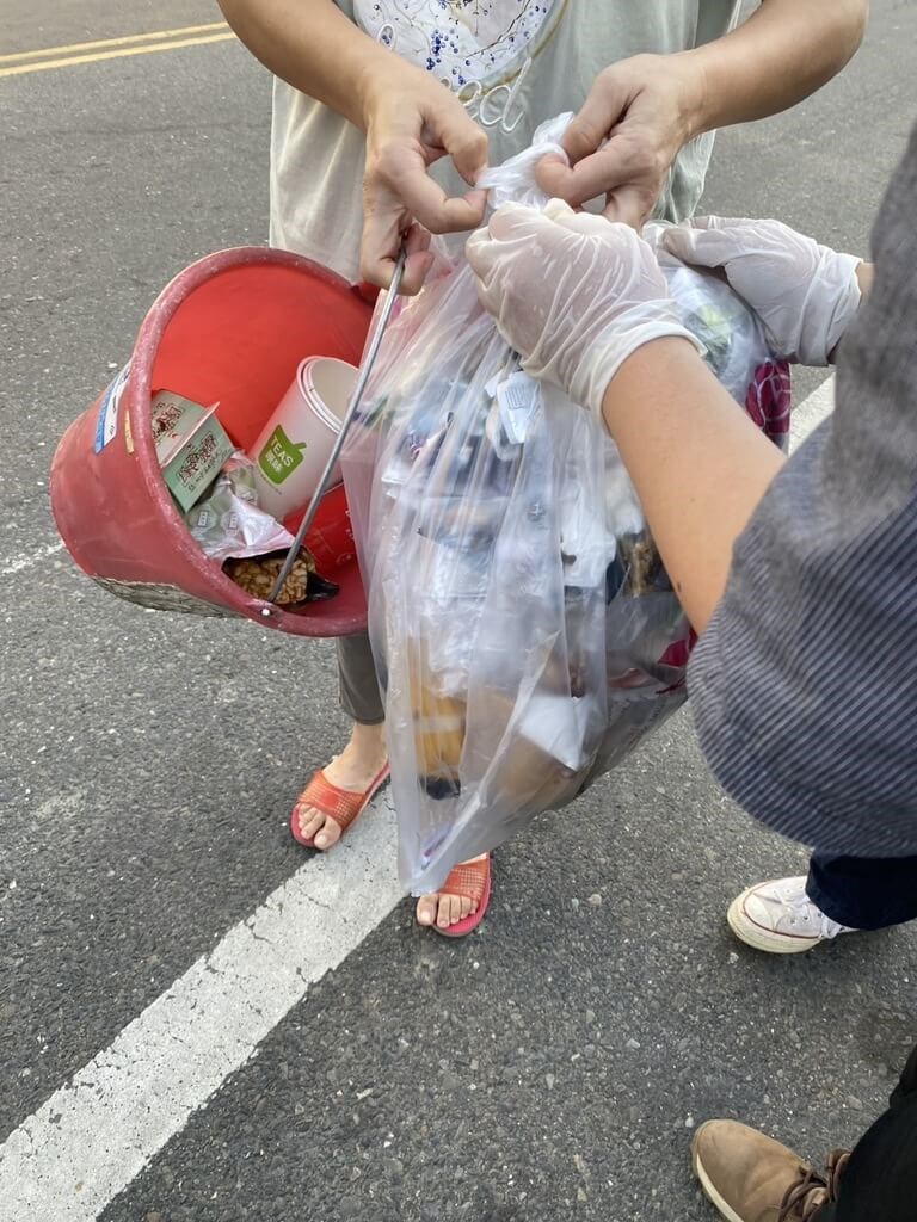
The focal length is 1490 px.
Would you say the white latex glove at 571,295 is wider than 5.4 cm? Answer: yes
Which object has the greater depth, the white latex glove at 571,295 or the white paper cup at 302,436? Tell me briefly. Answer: The white paper cup sits farther back.
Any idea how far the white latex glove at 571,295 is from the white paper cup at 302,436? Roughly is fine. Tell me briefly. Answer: They're about 27 cm apart.
